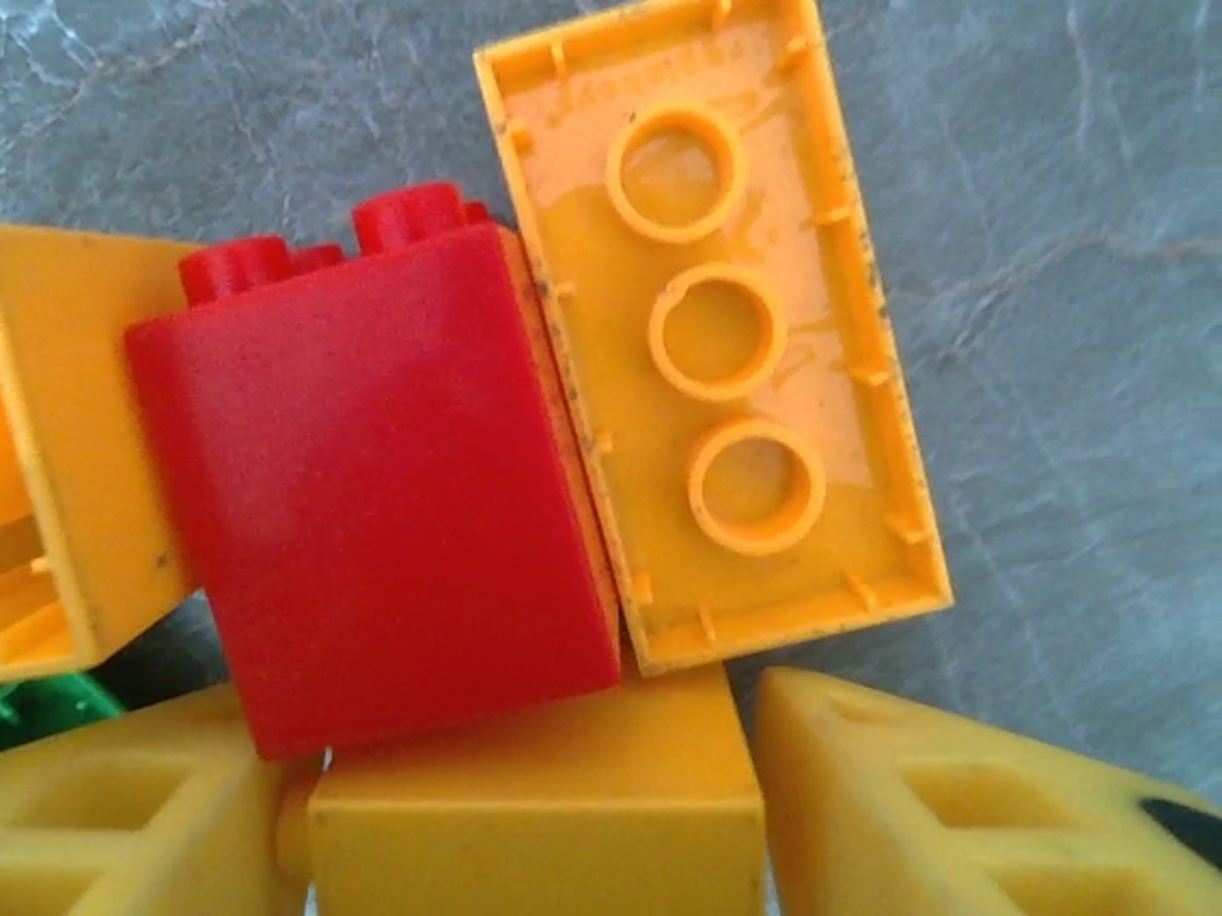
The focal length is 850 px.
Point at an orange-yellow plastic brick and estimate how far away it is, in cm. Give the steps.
Pixel: (673, 149)
Edges: (637, 2), (796, 638)
Span in pixels = sqrt((796 - 637)^2 + (638 - 2)^2) = 656 px
Real span ≈ 6.2 cm
Distance from the camera = focal length * real span / span in pixels = 850 * 6.2 / 656 = 8.0 cm
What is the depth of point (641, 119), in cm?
7.8
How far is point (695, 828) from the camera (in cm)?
6.6
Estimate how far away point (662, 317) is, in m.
0.079
